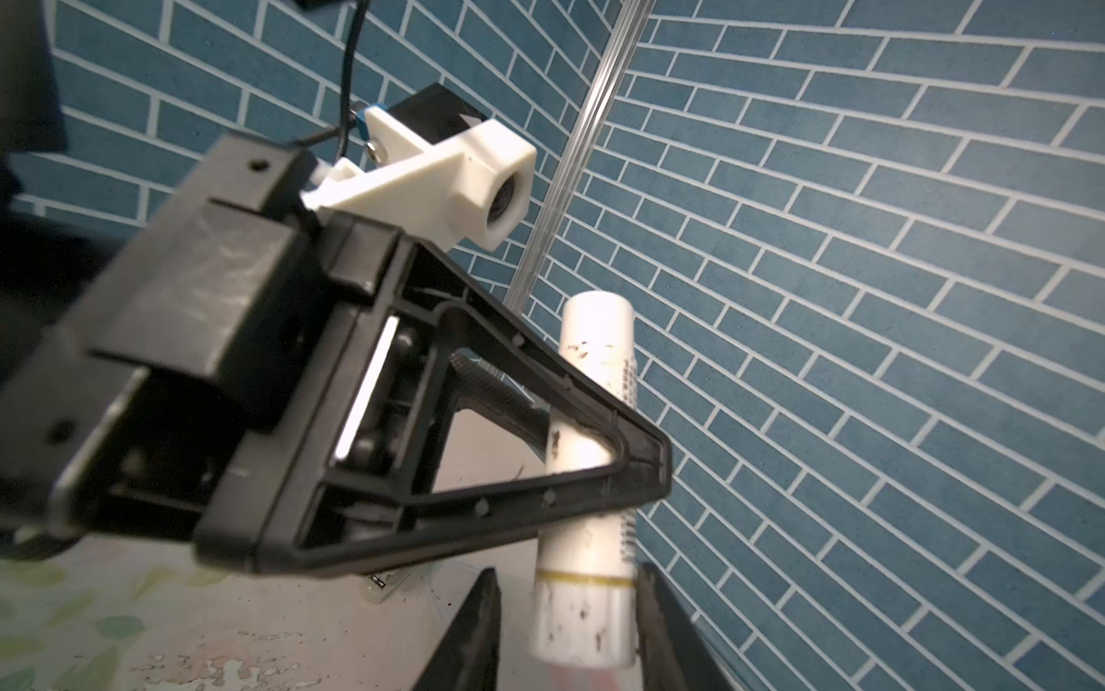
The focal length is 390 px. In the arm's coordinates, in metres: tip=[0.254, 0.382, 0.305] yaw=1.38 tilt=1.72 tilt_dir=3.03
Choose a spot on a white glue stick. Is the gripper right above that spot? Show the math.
White glue stick: pixel (585, 622)
Spot straight below the gripper: (557, 585)
Error right in the picture ≈ 0.004 m
Error up in the picture ≈ -0.011 m
Picture right, in the arm's axes = (cos(yaw), sin(yaw)) = (cos(1.38), sin(1.38)) = (0.190, 0.982)
Picture up, in the arm's axes = (-sin(yaw), cos(yaw)) = (-0.982, 0.190)
Move = error right * picture right + error up * picture up = 0.004 * (0.190, 0.982) + (-0.011) * (-0.982, 0.190) = (0.012, 0.002) m
New position = tip + move = (0.254, 0.382) + (0.012, 0.002) = (0.266, 0.384) m
Distance to move = sqrt(0.012^2 + 0.002^2) = 0.012 m
Lined up (within 0.02 m)? 0.012 < 0.02, so yes
